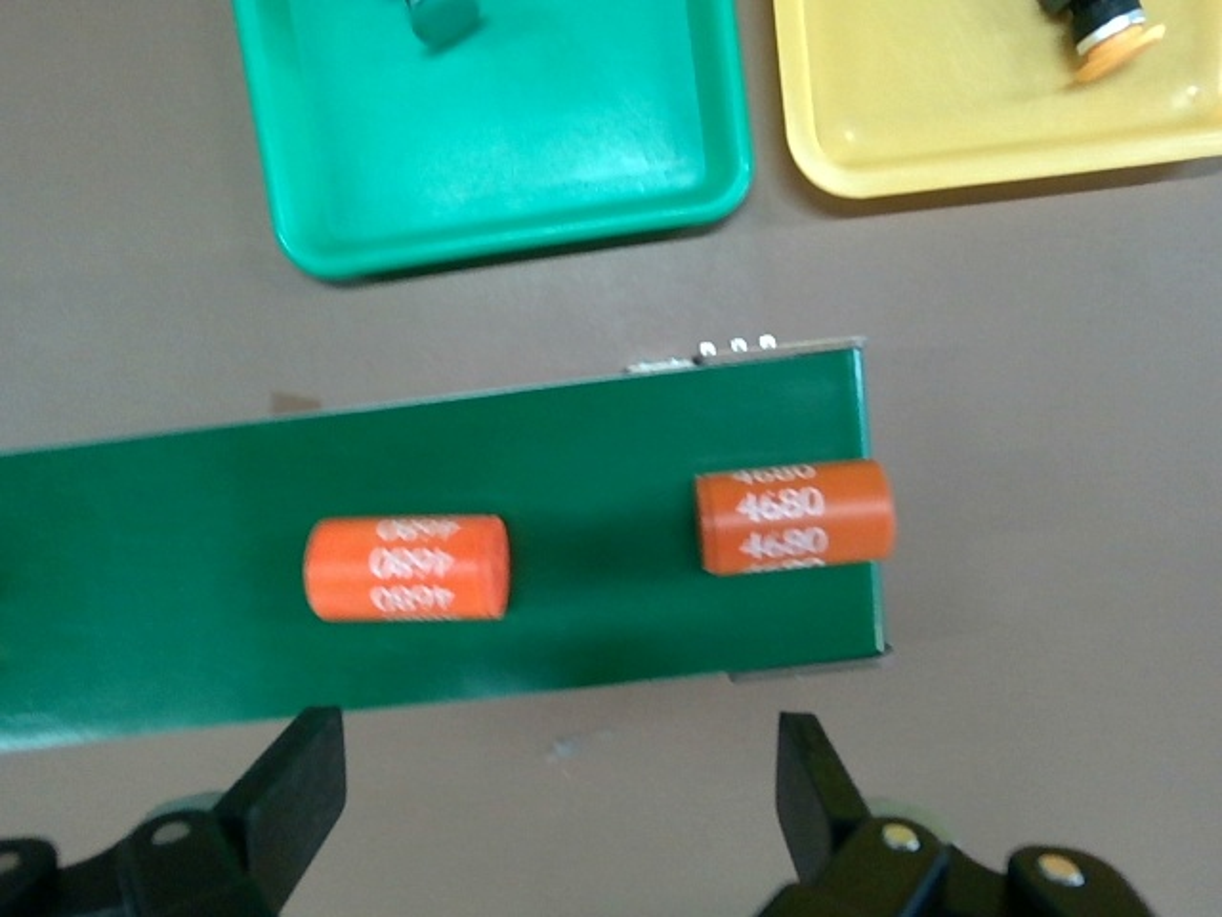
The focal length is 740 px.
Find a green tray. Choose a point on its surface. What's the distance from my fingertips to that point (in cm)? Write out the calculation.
Where the fingertips would meet: pixel (567, 731), depth ≈ 16.4 cm
Green tray: pixel (575, 123), depth ≈ 40.0 cm
Forward = object depth - fingertip depth = 40.0 - 16.4 = 23.6 cm
Right of the fingertips ≈ -1.1 cm
Down from the fingertips ≈ -24.4 cm
Straight-line distance = √(forward² + right² + down²) = √(23.6² + (-1.1)² + (-24.4)²) = 34.0 cm
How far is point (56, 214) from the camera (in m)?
0.411
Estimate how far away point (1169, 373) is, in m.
0.409
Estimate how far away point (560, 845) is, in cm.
44.8
